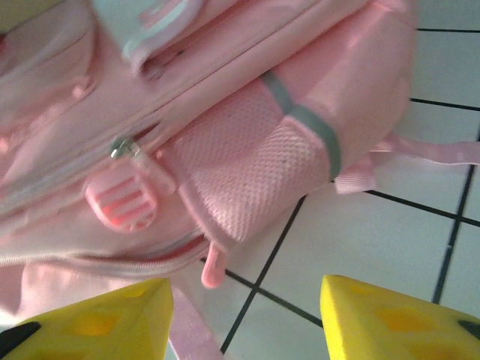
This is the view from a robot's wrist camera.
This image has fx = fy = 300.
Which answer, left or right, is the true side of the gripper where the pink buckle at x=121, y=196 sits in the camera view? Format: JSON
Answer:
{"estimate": "left"}
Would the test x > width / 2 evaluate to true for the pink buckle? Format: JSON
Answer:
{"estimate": "no"}
